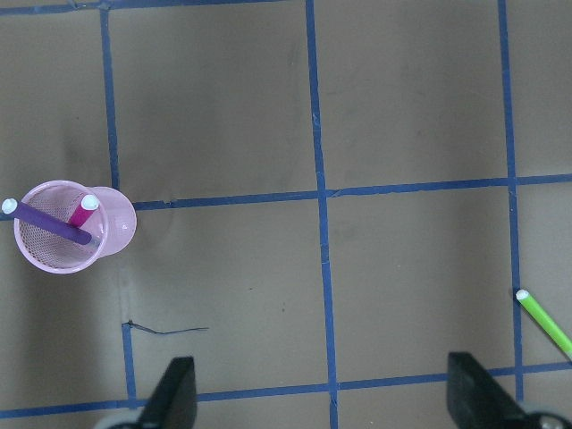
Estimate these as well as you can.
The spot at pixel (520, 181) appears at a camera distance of 51.8 cm.
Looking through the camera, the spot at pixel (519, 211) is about 51.9 cm away.
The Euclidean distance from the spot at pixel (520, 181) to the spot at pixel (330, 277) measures 26.6 cm.
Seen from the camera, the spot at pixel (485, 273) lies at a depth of 52.1 cm.
